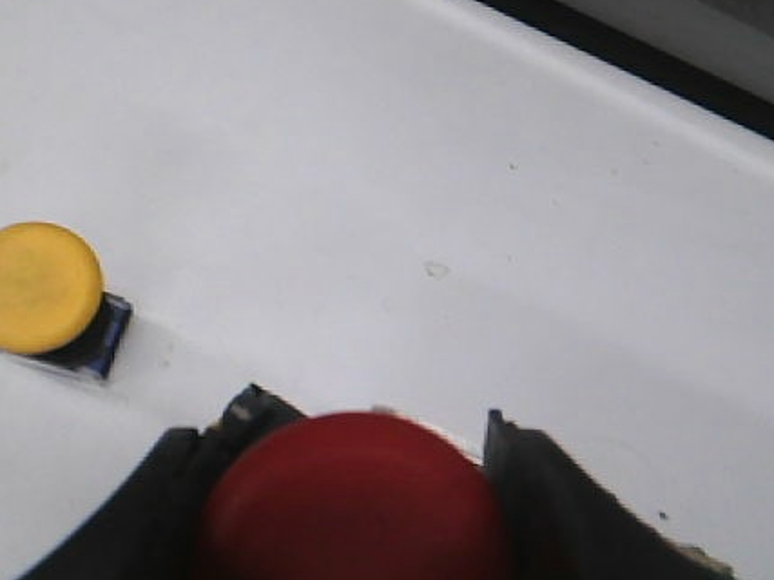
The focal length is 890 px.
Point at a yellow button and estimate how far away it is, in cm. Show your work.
Pixel: (29, 280)
Edge pixels: (31, 223), (31, 354)
Size in pixels = 354 − 223 = 131 px
Actual size ≈ 3.7 cm
Depth = focal length × actual size ÷ size in pixels = 890 × 3.7 ÷ 131 = 25.1 cm
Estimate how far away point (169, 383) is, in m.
0.318
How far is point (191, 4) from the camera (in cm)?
35.9
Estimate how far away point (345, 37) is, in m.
0.364
